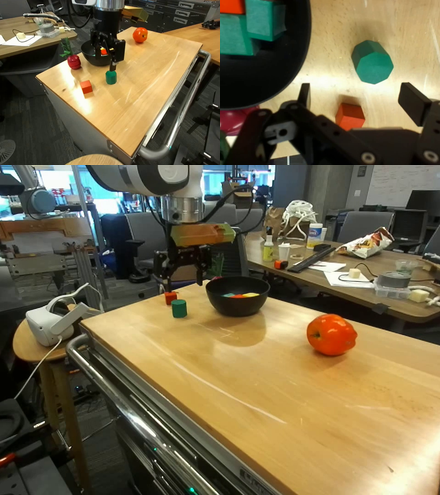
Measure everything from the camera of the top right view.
Q: Work out how far the surface at (410, 54) is from the camera's viewpoint. (in cm) Just the number.
A: 21.7
Q: depth of the surface at (382, 60) relative to the surface at (334, 129), how much more
(in cm) Just the number.
A: 9.4
Q: From where this photo was taken, how far away is the green octagonal block at (373, 65), in cm? Just the number.
A: 18.1
Q: Distance from camera: which is greater, the surface at (418, 149) or the surface at (409, 24)?
A: surface at (409, 24)
